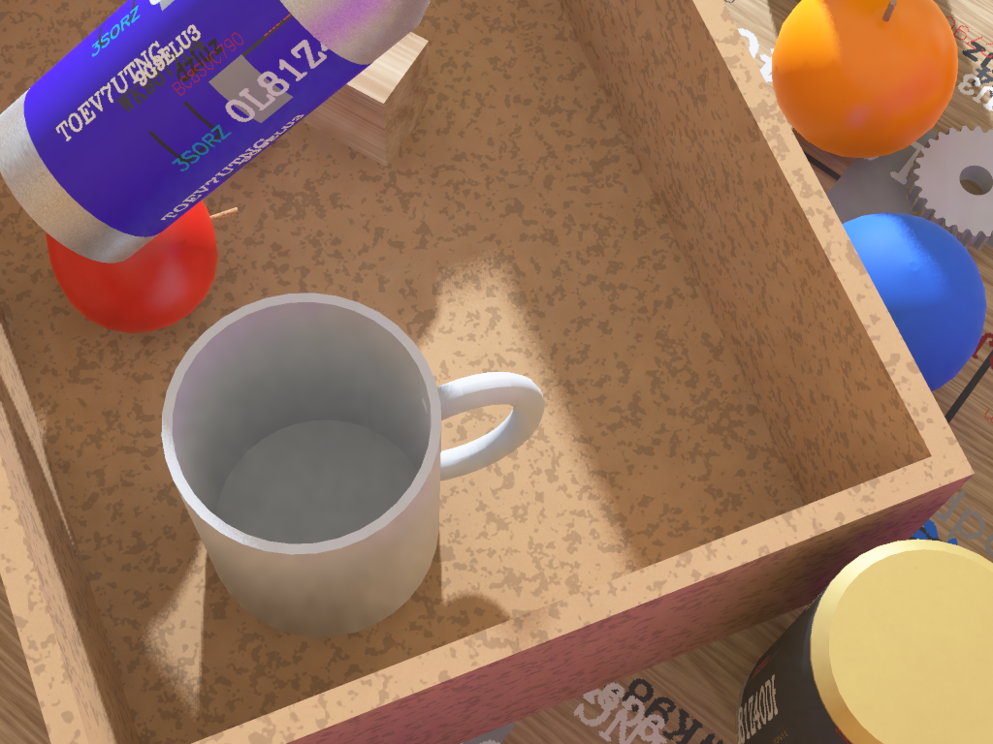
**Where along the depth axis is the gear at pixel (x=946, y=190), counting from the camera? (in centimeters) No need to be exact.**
61

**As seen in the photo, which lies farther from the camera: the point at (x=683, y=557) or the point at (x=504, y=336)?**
point at (x=504, y=336)

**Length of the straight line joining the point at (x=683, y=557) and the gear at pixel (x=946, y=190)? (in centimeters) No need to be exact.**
24

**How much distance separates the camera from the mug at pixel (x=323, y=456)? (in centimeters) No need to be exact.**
56

